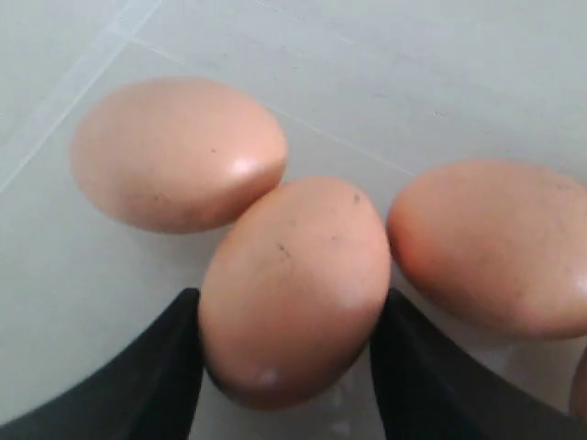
From the camera, how far is the point at (42, 148)? No need to be exact.

roughly 16 centimetres

Taking 40 centimetres as the threshold, is the point at (275, 37) beyond it from the camera? Return a boolean.

false

Distance of the point at (541, 213) from the lens? No need to be exact.

roughly 10 centimetres

I want to know how far the point at (469, 28) is from the camera. No need to be exact.

roughly 18 centimetres

What's the depth to the point at (479, 104)? No need to be exact.

roughly 16 centimetres

